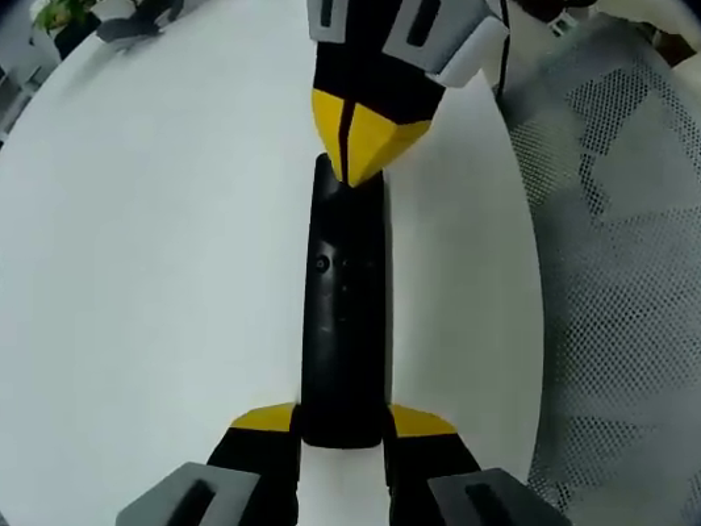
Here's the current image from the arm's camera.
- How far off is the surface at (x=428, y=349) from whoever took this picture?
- ~13.4 cm.
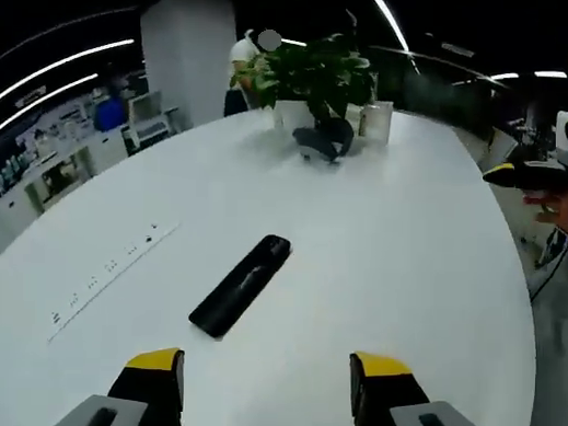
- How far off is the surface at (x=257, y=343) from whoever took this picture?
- ~19.3 cm.
